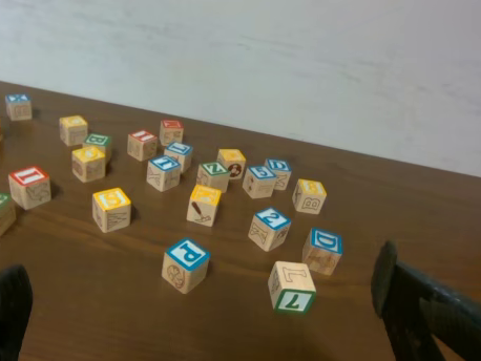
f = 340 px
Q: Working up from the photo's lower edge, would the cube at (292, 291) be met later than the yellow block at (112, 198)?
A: no
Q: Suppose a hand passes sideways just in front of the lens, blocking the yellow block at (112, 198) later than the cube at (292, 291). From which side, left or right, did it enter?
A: right
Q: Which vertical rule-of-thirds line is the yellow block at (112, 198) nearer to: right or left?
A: left
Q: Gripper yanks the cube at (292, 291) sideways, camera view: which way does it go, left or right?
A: left
